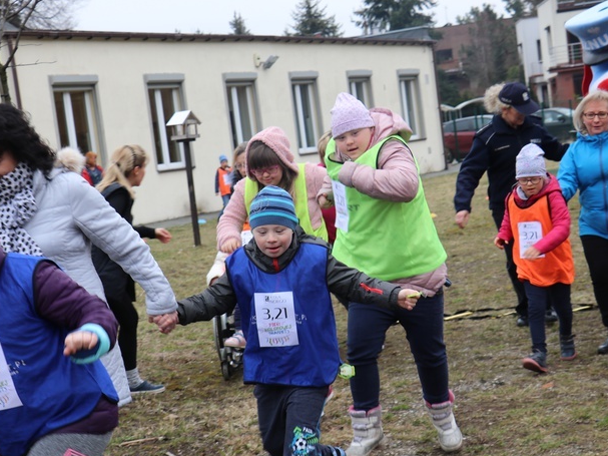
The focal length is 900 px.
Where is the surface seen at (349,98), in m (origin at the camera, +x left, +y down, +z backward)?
(-0.23, -0.67, -4.68)

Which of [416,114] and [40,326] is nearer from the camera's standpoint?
[40,326]

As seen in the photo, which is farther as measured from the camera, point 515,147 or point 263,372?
point 515,147

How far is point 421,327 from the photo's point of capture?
460 cm

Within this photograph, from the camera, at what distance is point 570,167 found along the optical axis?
642cm

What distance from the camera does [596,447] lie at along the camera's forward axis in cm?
459

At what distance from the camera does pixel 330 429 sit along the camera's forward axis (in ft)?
17.8

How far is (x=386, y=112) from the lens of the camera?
478 cm

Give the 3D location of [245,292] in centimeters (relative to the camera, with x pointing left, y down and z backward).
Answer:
(25, 28, -396)

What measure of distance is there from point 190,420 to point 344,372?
2339mm

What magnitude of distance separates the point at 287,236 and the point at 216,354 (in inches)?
168

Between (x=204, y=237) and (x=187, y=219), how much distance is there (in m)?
5.07

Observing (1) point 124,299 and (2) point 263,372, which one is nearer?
(2) point 263,372

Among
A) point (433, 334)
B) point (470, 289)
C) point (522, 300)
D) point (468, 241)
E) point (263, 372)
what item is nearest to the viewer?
point (263, 372)

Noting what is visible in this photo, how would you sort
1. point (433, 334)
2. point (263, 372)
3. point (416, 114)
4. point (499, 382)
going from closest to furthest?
point (263, 372), point (433, 334), point (499, 382), point (416, 114)

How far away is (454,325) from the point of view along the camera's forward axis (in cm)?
793

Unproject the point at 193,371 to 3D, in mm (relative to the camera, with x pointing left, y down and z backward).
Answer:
(912, 1185, -7482)

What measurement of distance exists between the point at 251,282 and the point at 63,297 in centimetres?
108

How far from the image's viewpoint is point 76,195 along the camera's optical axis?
12.8ft

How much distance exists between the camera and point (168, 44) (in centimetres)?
2292

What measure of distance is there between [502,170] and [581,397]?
2.24 m

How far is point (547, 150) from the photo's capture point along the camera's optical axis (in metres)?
7.09

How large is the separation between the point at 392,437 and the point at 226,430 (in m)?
1.12
